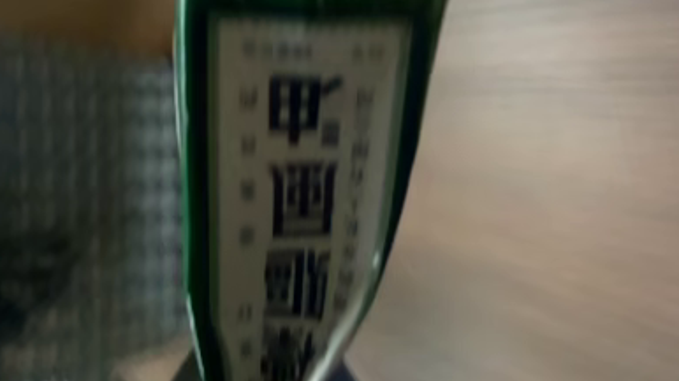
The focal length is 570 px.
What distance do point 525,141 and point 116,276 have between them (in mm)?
438

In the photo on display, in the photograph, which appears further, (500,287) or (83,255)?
(83,255)

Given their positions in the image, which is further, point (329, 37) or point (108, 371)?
point (108, 371)

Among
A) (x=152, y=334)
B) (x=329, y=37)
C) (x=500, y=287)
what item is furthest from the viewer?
(x=152, y=334)

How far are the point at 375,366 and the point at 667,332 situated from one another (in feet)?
0.718

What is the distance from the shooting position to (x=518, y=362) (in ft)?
1.196

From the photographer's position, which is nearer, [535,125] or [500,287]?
[535,125]

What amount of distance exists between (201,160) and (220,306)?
0.057ft

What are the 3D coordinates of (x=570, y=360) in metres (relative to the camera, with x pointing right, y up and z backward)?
(0.127, -0.094, -0.339)

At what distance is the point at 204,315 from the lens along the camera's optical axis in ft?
0.213

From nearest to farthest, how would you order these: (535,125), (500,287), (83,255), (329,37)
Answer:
1. (329,37)
2. (535,125)
3. (500,287)
4. (83,255)

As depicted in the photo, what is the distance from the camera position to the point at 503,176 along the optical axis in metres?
0.360

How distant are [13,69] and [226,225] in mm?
540

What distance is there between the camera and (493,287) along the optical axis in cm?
37.3

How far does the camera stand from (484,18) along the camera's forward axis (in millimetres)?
361

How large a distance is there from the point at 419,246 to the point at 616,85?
168mm

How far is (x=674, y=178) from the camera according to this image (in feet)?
0.955

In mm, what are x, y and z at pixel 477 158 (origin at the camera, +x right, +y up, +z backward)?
(86, 20, -373)

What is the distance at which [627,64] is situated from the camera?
0.302m

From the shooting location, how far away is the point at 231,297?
65 millimetres

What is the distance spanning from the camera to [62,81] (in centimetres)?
53.4

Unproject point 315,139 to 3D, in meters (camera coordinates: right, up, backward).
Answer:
(-0.003, 0.006, -0.063)

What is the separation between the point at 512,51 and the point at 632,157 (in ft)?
0.297
